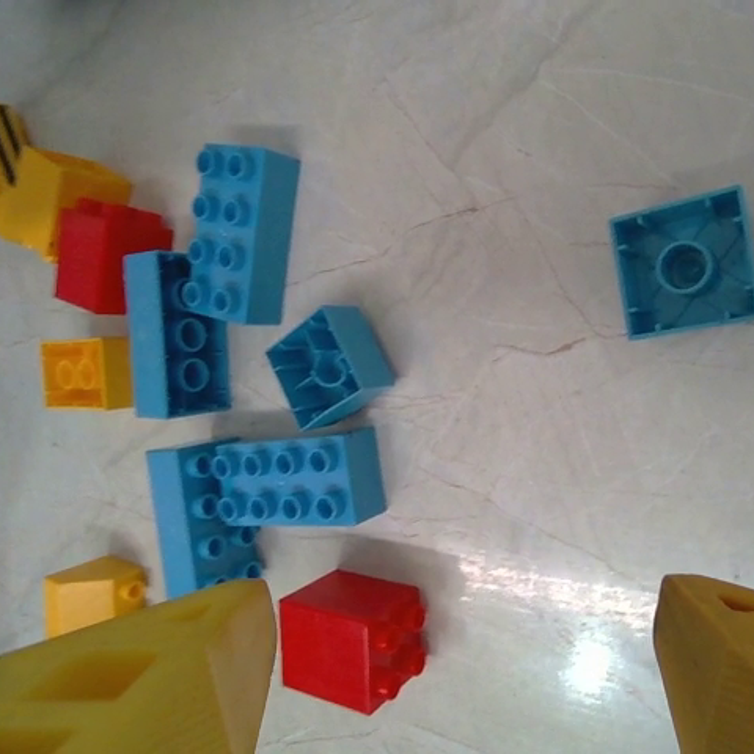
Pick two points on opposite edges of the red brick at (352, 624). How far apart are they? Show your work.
Actual size ≈ 4.7 cm
Edge pixels: (352, 572), (352, 709)
Size in pixels = 709 - 572 = 137 px
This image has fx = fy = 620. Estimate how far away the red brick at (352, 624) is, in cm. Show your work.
Depth = focal length · actual size / size in pixels = 620 · 4.7 / 137 = 21.3 cm
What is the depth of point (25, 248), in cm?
32.5
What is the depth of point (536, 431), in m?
0.195
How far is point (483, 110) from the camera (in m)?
0.195
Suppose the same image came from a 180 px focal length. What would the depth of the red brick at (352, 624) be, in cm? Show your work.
Depth = focal length · actual size / size in pixels = 180 · 4.7 / 137 = 6.2 cm
